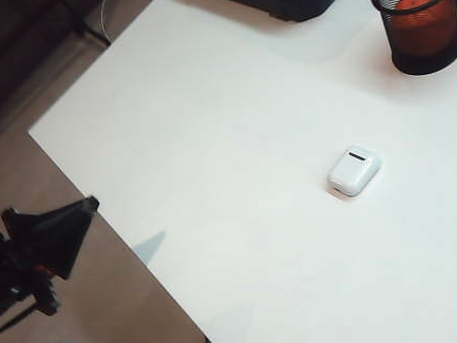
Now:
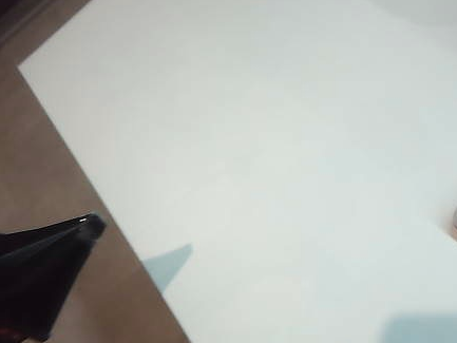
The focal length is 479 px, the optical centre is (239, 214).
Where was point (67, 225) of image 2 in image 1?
[76, 204]
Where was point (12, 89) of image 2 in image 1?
[16, 164]
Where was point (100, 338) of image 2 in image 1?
out of view
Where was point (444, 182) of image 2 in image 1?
[323, 160]
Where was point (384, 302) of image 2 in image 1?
[290, 240]
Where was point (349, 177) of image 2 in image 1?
[266, 168]
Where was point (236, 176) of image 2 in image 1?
[193, 180]
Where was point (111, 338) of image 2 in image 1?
out of view
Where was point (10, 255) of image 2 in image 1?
[43, 225]
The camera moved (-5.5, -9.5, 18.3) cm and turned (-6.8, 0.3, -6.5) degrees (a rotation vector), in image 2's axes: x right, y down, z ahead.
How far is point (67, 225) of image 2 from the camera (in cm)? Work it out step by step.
In image 1: (76, 204)
Lens distortion: small
With the camera's turn undone = (76, 204) rotated by (6.8, -0.3, 6.5) degrees = (77, 128)
Parallax in y = 128 − 225 = -97 px
Pixels from centre = 128 − 214 = -86 px
Depth = (focal length × move down − pixels from centre × move ahead) / parallax = (479 × (-9.5) − (-86) × 18.3) / (-97) = (-4550.5 − (-1573.8)) / (-97) = -2976.7 / (-97) = 30.7 cm
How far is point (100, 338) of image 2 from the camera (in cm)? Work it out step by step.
In image 1: out of view, so can't triangulate
Estimated depth ≈ 141.4 cm
